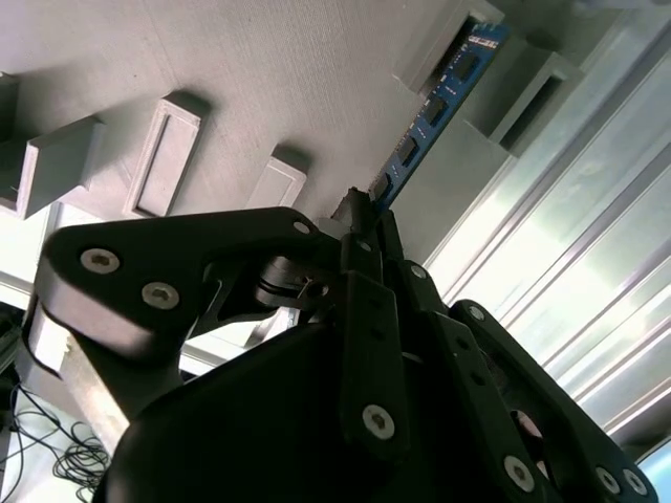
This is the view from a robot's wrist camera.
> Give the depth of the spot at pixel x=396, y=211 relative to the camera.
19.4 cm.
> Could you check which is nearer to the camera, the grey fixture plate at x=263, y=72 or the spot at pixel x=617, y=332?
The grey fixture plate at x=263, y=72.
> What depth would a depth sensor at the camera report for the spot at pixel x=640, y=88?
16.9 cm.
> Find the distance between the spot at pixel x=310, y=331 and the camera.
8.9 cm.
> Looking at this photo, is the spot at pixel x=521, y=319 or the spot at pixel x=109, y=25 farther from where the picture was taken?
The spot at pixel x=521, y=319.
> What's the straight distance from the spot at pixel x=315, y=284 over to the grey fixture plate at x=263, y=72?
10.0 cm.
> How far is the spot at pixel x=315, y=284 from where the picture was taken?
10.7 cm.
